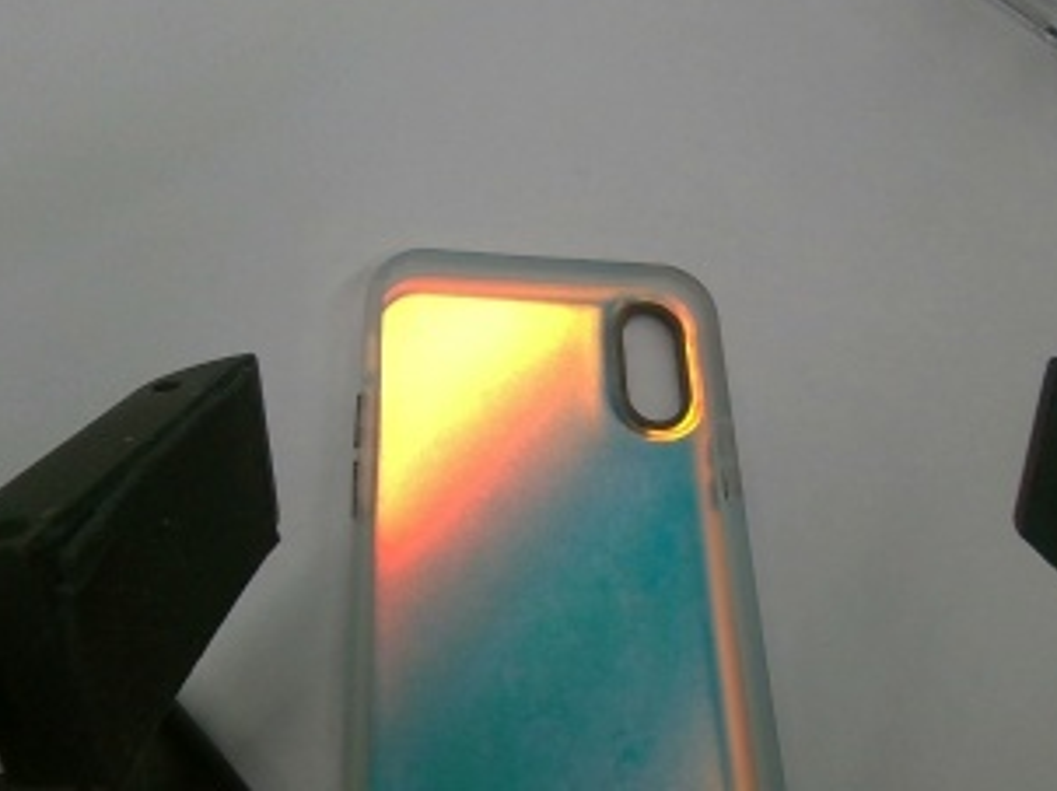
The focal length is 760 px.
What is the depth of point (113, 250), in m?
0.15
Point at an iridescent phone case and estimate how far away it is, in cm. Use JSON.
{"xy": [561, 666], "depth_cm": 14.0}
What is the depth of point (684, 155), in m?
0.20
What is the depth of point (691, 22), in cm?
21.9
